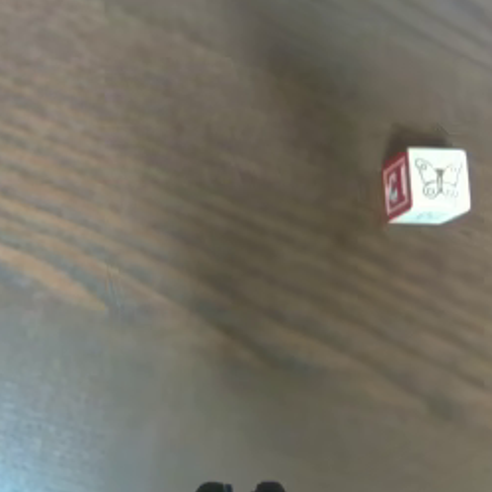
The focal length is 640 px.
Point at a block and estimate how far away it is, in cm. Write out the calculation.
Pixel: (425, 170)
Edges: (384, 186), (469, 186)
Size in pixels = 469 − 384 = 85 px
Actual size ≈ 4.0 cm
Distance from the camera = focal length × actual size / size in pixels = 640 × 4.0 / 85 = 30.1 cm
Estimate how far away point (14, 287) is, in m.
0.282
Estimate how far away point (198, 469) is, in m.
0.288
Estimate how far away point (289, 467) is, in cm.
29.7
